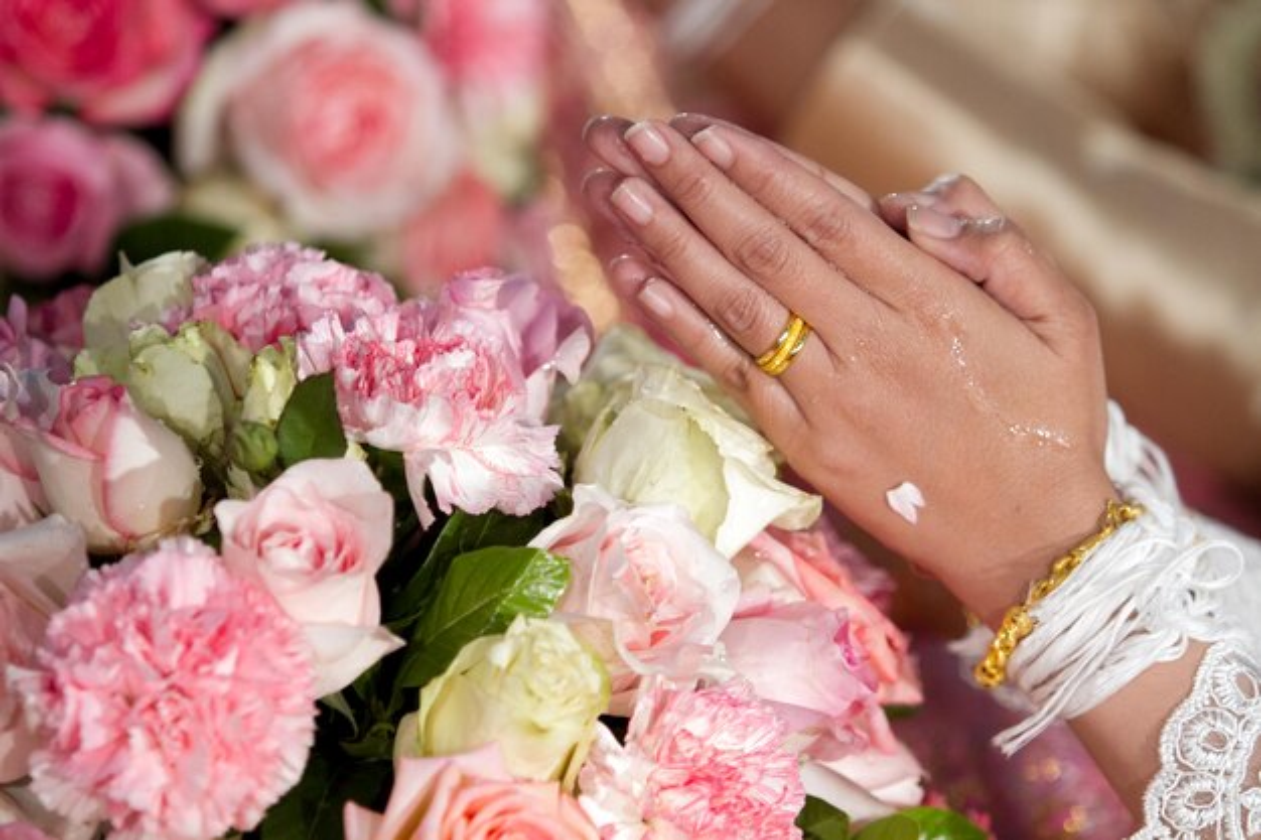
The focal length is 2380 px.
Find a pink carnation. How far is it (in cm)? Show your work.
Position in the image: (440, 405)
Edges: (325, 319), (552, 494)
Apparent span = √((552 − 325)² + (494 − 319)²) = 287 px
True span ≈ 7.0 cm
Distance from the camera = focal length × true span ÷ apparent span = 2380 × 7.0 ÷ 287 = 58.0 cm
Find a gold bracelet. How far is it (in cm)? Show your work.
Position in the image: (1040, 591)
Edges: (975, 677), (1125, 502)
Apparent span = √((1125 − 975)² + (677 − 502)²) = 230 px
True span ≈ 6.7 cm
Distance from the camera = focal length × true span ÷ apparent span = 2380 × 6.7 ÷ 230 = 69.3 cm
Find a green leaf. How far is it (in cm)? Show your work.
Position in the image: (482, 605)
Edges: (397, 681), (554, 554)
Apparent span = √((554 − 397)² + (681 − 554)²) = 202 px
True span ≈ 4.8 cm
Distance from the camera = focal length × true span ÷ apparent span = 2380 × 4.8 ÷ 202 = 56.6 cm
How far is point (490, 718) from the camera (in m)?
0.548
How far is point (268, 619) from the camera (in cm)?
53.3
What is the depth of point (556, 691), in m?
0.548
